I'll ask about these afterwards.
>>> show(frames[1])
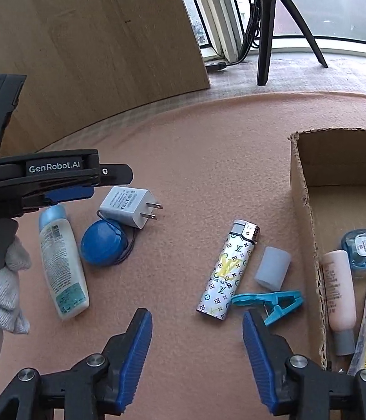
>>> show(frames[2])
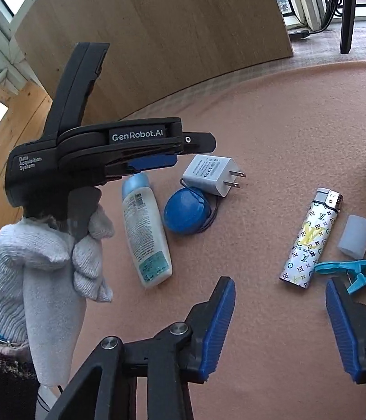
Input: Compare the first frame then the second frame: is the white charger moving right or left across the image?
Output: Right.
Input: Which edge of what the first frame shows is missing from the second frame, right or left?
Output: Right.
